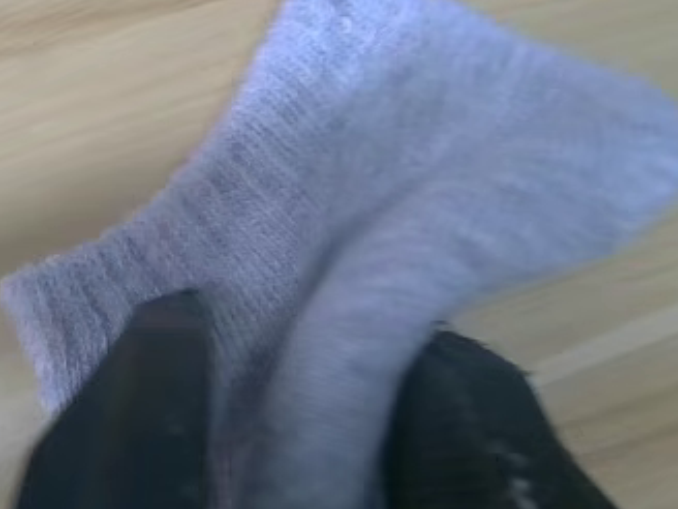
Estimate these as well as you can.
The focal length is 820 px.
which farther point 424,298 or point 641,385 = Point 641,385.
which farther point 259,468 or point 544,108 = Point 544,108.
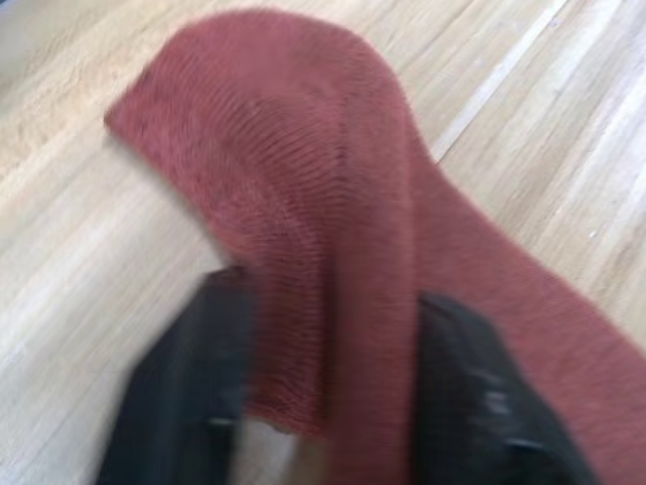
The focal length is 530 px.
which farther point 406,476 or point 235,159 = Point 235,159.
